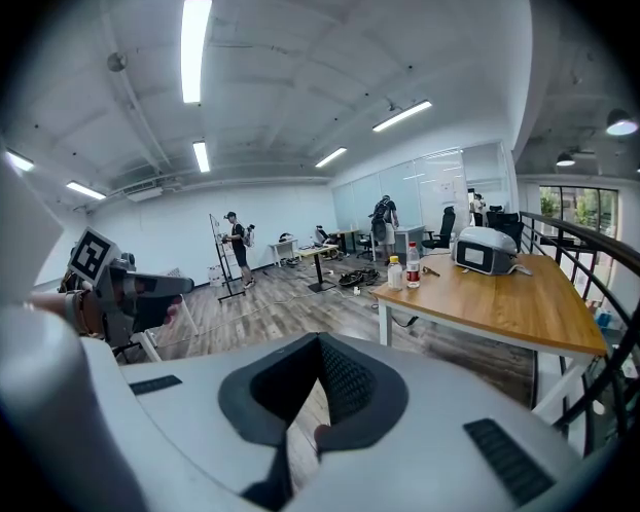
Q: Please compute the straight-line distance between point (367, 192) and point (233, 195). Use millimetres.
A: 4140 mm
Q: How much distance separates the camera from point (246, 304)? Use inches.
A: 100.8 in
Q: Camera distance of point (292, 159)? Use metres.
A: 4.695 m
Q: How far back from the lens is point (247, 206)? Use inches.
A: 176.8 in
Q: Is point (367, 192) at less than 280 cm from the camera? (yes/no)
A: no
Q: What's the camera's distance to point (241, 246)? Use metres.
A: 3.310 m
